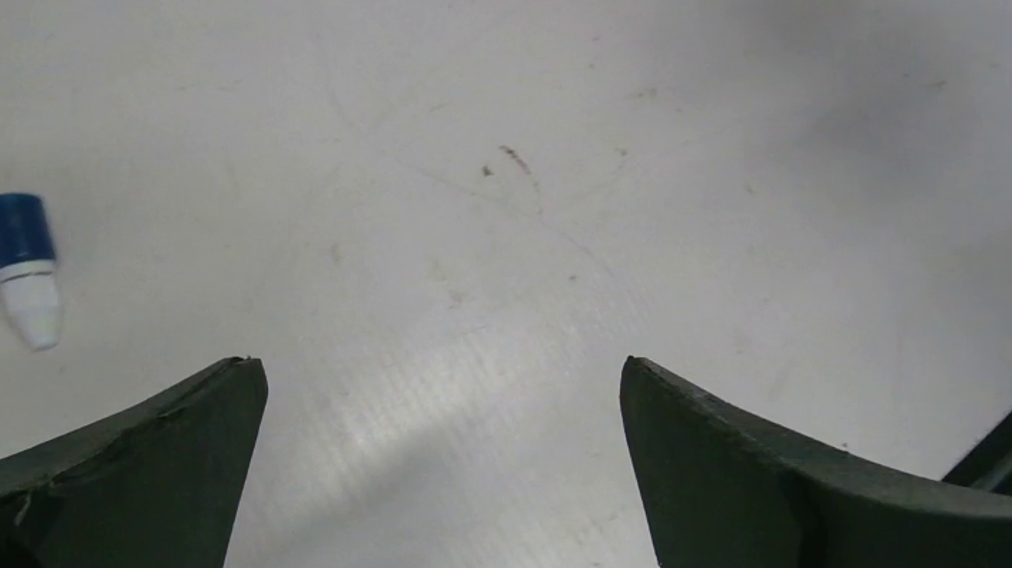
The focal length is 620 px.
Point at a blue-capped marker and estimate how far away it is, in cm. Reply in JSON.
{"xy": [10, 212], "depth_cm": 20.1}
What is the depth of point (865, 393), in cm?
30.2
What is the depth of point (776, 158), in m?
0.325
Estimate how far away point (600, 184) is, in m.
0.290
